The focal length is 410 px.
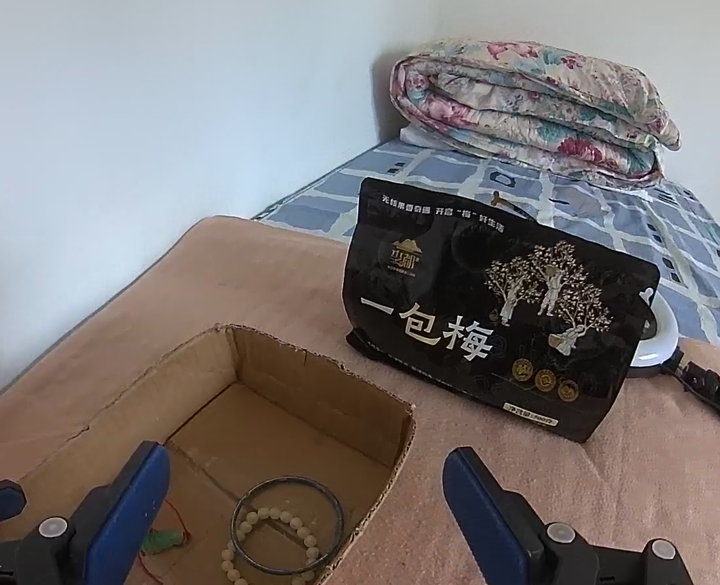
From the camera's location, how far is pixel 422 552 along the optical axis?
212mm

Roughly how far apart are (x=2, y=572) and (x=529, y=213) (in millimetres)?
761

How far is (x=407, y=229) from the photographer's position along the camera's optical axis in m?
0.307

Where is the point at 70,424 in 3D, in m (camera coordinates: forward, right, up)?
(0.271, -0.247, -0.110)

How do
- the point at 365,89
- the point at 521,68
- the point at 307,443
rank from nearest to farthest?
the point at 307,443
the point at 521,68
the point at 365,89

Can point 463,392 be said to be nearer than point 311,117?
Yes

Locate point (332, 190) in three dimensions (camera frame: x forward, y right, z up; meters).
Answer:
(0.746, -0.047, 0.192)

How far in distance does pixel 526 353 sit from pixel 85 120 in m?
0.479

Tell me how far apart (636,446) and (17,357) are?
0.616m

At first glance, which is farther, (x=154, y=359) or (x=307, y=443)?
(x=154, y=359)

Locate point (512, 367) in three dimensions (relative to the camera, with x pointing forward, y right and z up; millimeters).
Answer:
(286, 116, -53)

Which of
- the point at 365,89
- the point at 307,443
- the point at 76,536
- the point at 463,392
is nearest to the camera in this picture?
the point at 76,536

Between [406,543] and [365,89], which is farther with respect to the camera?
[365,89]

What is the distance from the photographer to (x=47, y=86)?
281 mm

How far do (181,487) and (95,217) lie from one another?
32.7cm

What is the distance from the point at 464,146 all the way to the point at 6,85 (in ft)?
3.103

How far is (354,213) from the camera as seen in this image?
2.107 ft

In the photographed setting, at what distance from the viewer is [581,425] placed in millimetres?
266

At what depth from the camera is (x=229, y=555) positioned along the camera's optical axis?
0.198 metres

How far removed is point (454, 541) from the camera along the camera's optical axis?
0.217m

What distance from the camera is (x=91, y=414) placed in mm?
283

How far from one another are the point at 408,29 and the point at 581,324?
3.830ft

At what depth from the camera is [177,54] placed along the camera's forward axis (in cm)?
42.3
